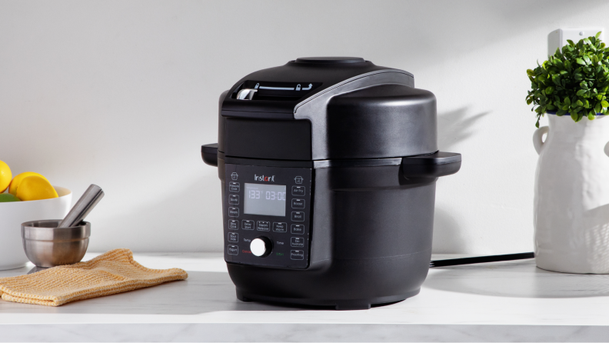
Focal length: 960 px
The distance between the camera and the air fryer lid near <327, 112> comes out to 1.28 m.
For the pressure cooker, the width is 0.34 m.
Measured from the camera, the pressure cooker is 1.29 m away.
